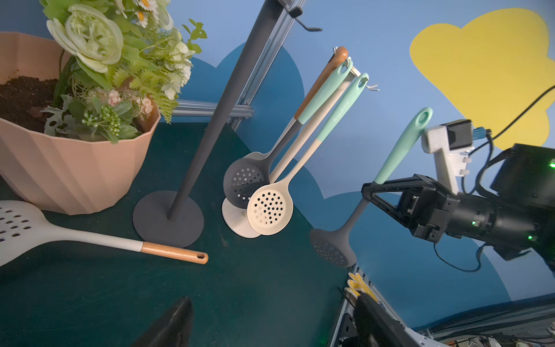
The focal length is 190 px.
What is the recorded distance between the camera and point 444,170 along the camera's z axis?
0.853 feet

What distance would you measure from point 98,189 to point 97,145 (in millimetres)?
92

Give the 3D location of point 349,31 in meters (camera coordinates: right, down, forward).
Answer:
(0.209, -0.403, 0.535)

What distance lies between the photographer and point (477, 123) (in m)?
0.463

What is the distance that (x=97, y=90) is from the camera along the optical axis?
0.810 ft

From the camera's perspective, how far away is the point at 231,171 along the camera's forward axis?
1.382ft

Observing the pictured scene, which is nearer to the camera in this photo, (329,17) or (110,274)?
(110,274)

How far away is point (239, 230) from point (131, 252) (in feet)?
0.738

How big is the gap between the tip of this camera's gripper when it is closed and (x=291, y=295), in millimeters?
440

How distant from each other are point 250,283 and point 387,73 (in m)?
0.610

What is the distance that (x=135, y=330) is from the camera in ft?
0.944

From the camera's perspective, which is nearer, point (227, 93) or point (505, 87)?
point (227, 93)

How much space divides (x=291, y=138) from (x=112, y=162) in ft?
0.902

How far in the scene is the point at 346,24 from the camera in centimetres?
53.4

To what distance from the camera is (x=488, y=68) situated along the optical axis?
42.9cm

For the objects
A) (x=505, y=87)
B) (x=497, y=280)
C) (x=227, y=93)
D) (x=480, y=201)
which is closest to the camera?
(x=227, y=93)

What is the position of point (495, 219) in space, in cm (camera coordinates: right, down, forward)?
(28.7, 3.7, 25.1)

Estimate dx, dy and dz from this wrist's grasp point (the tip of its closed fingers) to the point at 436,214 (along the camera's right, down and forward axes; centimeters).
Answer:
(21.6, -1.8, 16.2)

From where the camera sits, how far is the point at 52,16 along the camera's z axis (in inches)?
7.13

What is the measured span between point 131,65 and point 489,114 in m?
0.701

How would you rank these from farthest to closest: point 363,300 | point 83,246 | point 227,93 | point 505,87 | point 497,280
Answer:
point 497,280, point 505,87, point 83,246, point 227,93, point 363,300

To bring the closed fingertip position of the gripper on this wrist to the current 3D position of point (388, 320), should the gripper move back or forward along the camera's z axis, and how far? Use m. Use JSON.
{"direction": "back", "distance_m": 0.021}

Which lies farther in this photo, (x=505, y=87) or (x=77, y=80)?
(x=505, y=87)

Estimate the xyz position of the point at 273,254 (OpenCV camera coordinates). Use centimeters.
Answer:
(-0.2, 16.8, 52.4)

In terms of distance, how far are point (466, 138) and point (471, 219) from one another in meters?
0.100

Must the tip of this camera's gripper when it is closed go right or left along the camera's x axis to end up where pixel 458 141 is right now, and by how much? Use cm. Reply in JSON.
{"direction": "right", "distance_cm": 23.3}

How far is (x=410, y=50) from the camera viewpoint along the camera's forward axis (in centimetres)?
48.5
